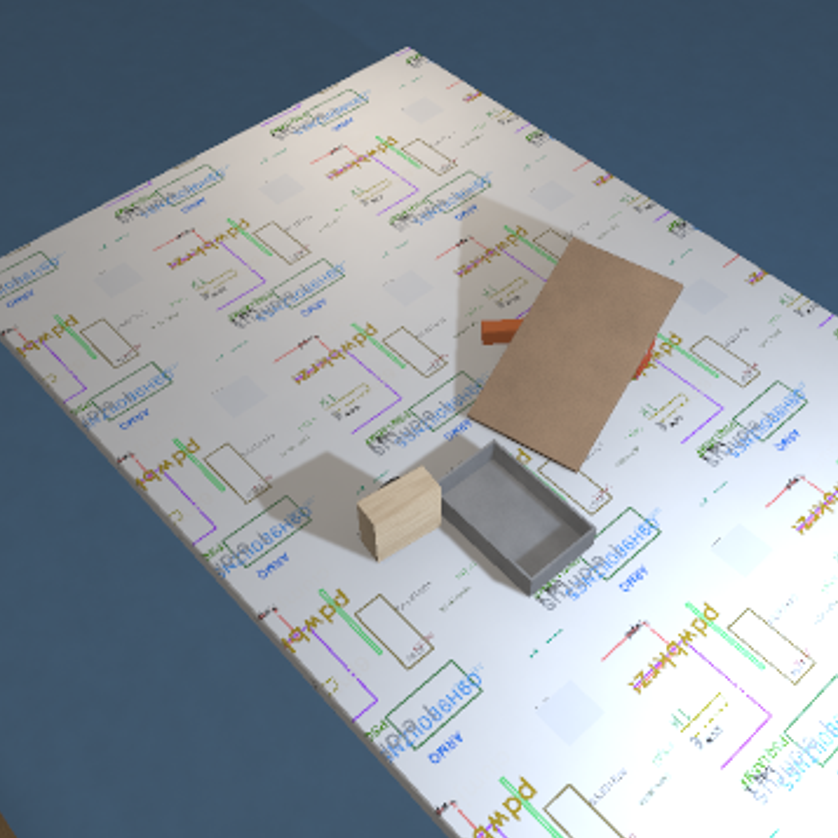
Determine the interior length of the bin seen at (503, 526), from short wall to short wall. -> 13.5 cm
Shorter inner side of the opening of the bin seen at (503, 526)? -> 8.0 cm
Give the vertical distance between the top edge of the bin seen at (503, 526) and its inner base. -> 2.8 cm
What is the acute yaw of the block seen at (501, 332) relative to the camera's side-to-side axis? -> 4°
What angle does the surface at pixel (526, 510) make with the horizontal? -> 1°
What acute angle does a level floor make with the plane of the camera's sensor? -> 38°
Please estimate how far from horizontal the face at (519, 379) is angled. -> 23°
